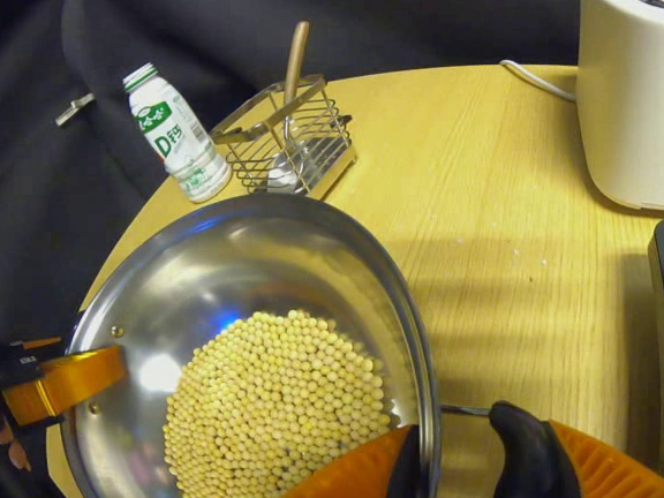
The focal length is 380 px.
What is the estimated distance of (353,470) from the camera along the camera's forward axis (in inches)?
4.04

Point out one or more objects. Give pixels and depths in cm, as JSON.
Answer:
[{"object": "pot", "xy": [233, 265], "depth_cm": 24.8}]

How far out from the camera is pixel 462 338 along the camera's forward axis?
201 mm

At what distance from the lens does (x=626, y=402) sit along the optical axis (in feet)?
0.428

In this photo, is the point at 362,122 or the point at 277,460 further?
the point at 362,122

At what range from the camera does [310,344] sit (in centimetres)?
22.2

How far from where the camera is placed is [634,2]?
0.109 metres

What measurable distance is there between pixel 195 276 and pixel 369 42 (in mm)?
530

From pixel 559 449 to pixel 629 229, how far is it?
192 mm

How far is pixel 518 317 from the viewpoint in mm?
194

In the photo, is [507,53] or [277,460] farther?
[507,53]

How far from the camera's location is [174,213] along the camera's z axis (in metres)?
0.450

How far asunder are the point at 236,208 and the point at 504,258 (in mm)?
175

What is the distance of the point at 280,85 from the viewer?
0.337 meters

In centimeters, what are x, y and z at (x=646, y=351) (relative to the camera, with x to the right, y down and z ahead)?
(16.5, 6.4, 14.1)

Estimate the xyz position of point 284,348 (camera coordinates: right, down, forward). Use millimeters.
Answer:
(-33, 69, 228)

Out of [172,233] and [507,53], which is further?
[507,53]

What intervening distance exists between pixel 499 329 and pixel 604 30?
8.77 inches
